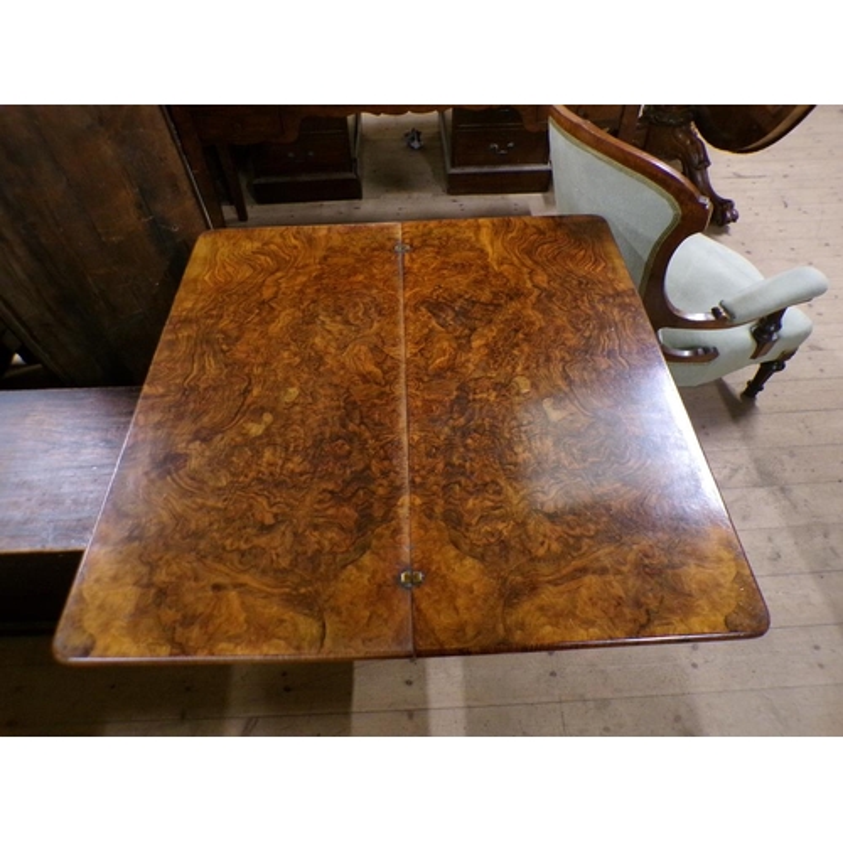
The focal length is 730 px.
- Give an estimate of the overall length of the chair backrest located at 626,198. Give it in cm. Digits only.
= 55
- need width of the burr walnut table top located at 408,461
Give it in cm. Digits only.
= 78
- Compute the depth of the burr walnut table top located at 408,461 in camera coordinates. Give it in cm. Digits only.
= 133
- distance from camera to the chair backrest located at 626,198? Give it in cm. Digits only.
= 163
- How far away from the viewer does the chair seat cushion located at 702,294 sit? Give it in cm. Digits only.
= 197
